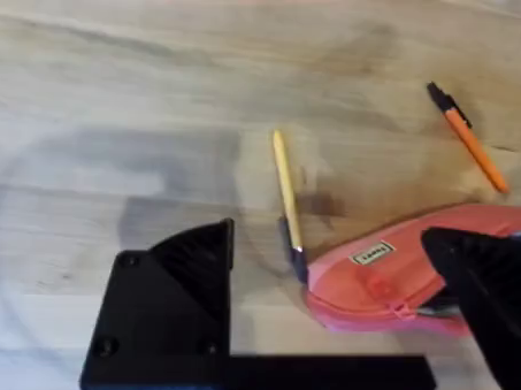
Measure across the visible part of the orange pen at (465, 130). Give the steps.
Actual span: about 14.1 cm
Edges: (431, 83), (508, 191)
Span in pixels = sqrt((508 - 431)^2 + (191 - 83)^2) = 133 px
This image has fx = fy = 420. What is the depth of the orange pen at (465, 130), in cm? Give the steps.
Distance from the camera = focal length * actual span / span in pixels = 420 * 14.1 / 133 = 44.5 cm
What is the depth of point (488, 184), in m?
0.449
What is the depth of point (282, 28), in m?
0.416
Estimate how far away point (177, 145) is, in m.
0.394
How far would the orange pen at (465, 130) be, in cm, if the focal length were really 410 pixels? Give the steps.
Distance from the camera = focal length * actual span / span in pixels = 410 * 14.1 / 133 = 43.5 cm
